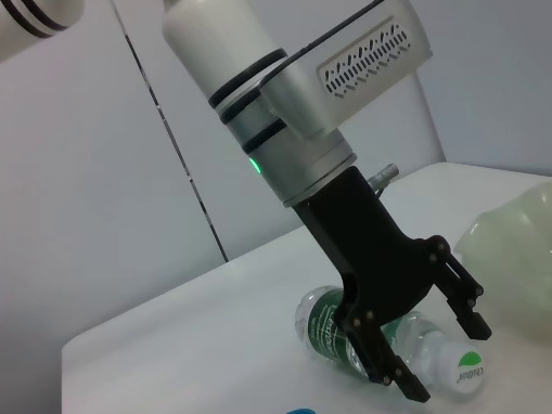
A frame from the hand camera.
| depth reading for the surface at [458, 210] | 30.7 inches |
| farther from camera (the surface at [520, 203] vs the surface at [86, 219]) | the surface at [86, 219] |
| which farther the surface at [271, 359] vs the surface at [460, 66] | the surface at [460, 66] |
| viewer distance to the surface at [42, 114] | 32.9 inches |
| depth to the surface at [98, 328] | 34.1 inches |
